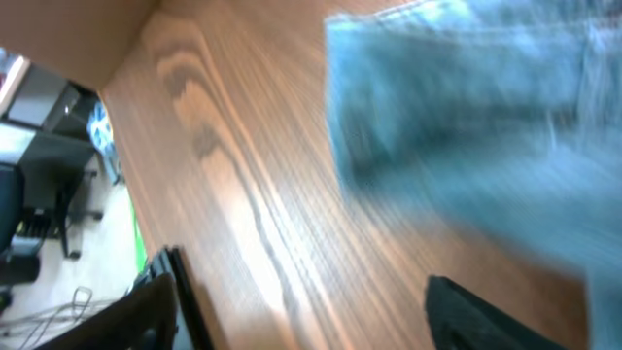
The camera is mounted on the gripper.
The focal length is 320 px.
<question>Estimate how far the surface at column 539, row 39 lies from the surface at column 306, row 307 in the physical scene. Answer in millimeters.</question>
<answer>~269 millimeters</answer>
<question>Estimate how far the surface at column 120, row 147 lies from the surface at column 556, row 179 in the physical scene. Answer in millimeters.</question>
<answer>~547 millimeters</answer>
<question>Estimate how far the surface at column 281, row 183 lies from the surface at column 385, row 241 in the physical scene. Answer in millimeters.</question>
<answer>~117 millimeters</answer>
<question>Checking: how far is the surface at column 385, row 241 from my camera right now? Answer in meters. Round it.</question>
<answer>~0.25 meters</answer>
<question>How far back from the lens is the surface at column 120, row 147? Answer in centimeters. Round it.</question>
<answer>~50 centimeters</answer>
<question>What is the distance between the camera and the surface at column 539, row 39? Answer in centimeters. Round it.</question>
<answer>~22 centimeters</answer>
